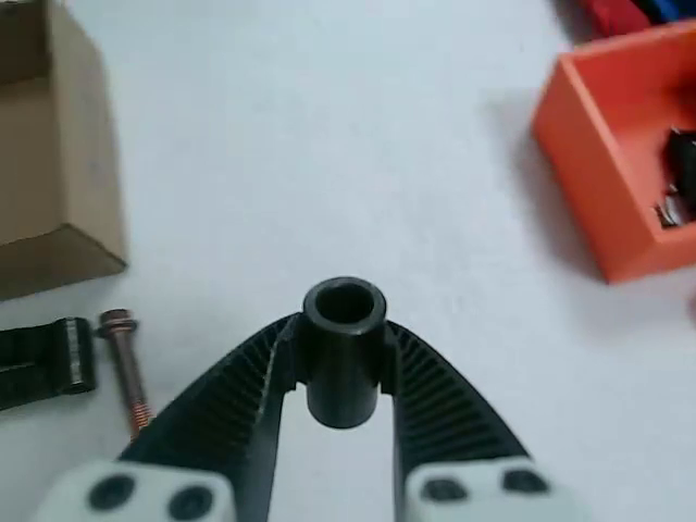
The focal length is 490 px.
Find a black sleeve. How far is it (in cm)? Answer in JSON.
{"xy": [343, 380], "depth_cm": 12.5}
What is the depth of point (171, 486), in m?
0.07
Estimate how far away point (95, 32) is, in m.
0.31
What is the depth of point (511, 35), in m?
0.28
